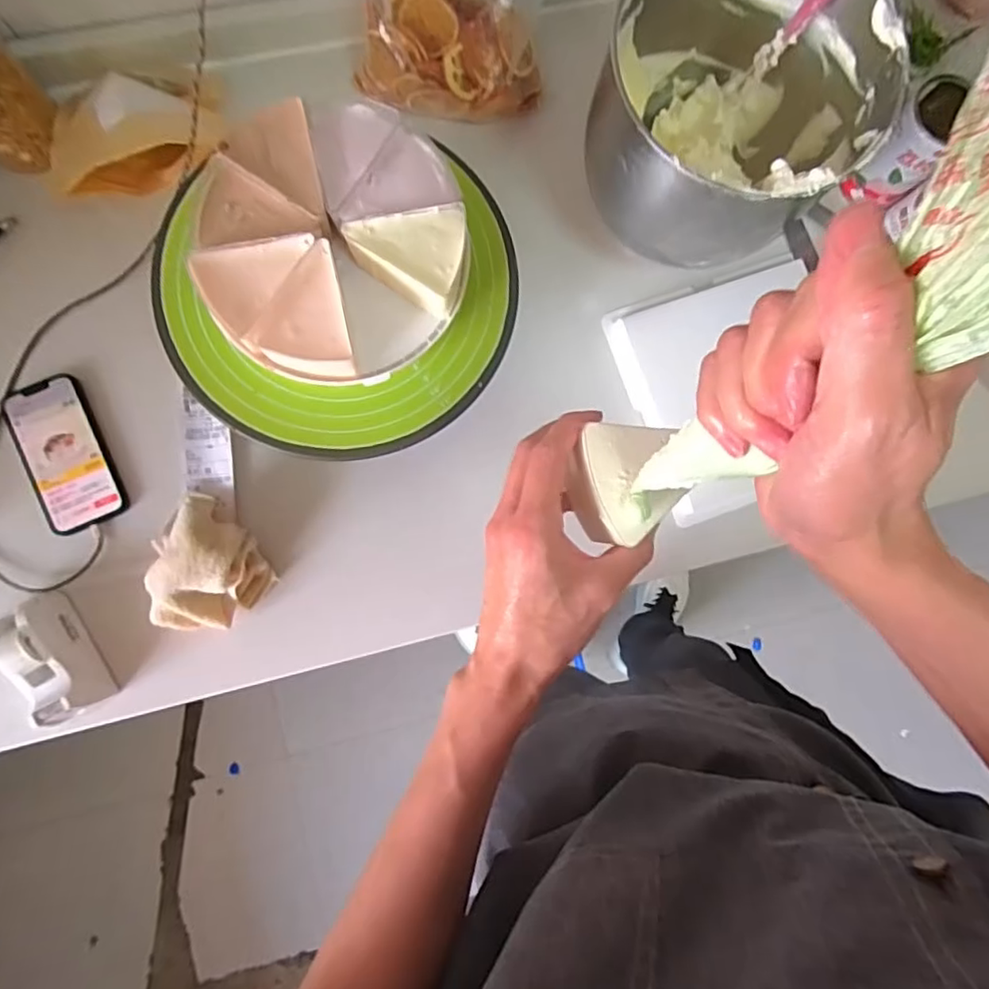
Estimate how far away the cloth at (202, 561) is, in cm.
55.5
